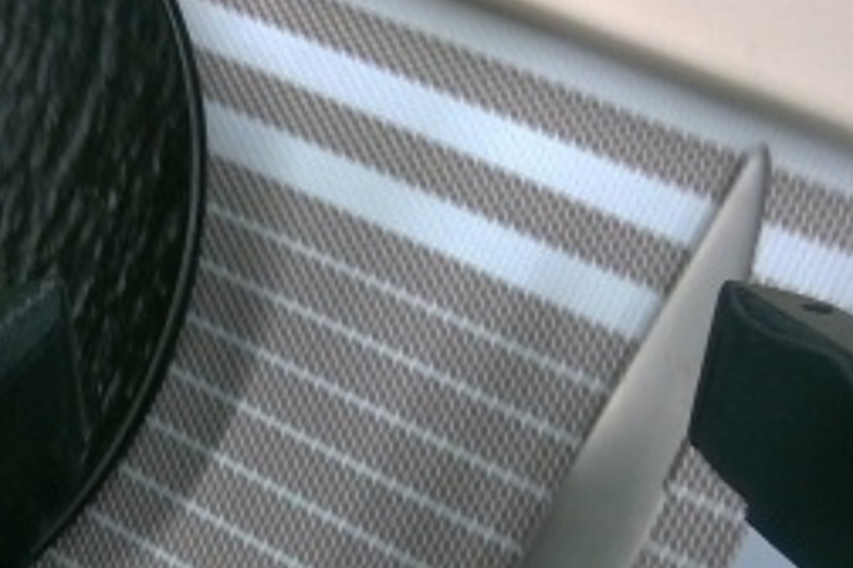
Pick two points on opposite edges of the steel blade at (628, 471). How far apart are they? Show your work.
Actual size ≈ 1.9 cm
Endpoints: (582, 445), (664, 492)
Apparent size = sqrt((664 - 582)^2 + (492 - 445)^2) = 95 px
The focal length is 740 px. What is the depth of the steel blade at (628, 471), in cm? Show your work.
Depth = focal length * actual size / apparent size = 740 * 1.9 / 95 = 14.8 cm
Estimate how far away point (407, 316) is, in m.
0.16
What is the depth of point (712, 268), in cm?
15.1
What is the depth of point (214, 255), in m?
0.17
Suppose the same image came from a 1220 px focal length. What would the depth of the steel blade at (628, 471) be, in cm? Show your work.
Depth = focal length * actual size / apparent size = 1220 * 1.9 / 95 = 24.4 cm
